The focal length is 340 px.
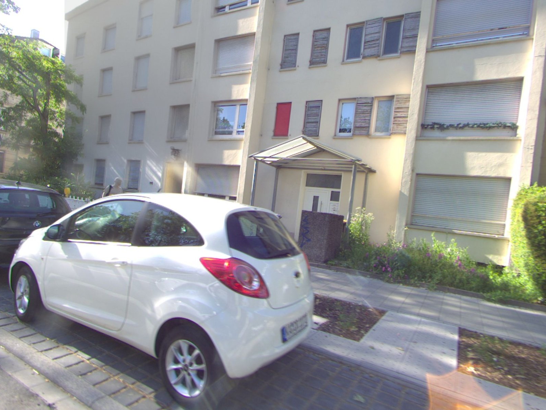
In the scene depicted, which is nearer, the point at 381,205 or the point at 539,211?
the point at 539,211

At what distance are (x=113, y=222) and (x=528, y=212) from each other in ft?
25.1

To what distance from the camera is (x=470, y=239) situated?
1044 centimetres

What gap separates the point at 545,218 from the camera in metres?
6.61

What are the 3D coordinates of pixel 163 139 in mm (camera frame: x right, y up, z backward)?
(-5948, 3435, -18190)

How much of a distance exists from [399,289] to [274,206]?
24.7 ft

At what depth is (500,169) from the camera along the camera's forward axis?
33.5 ft

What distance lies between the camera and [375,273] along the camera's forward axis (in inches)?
319

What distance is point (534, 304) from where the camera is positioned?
22.1ft

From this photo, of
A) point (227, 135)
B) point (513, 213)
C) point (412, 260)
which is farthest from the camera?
point (227, 135)

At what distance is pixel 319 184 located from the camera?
1388 cm

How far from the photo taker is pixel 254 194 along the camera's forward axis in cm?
1264

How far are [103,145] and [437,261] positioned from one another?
64.3 feet

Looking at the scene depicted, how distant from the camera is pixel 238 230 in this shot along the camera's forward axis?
258cm

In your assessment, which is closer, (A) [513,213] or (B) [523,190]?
(A) [513,213]

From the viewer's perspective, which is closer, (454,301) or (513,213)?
(454,301)

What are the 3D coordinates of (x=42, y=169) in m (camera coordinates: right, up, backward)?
(-13.68, 2.02, -19.50)

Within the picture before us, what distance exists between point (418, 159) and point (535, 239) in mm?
5027

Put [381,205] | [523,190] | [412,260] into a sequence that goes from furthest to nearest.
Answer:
[381,205], [523,190], [412,260]

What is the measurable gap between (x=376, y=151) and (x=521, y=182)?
14.5 ft

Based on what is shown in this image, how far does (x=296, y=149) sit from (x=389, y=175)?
11.6 ft

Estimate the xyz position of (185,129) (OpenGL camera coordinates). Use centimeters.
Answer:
(-459, 378, -1748)

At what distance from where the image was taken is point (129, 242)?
366 centimetres
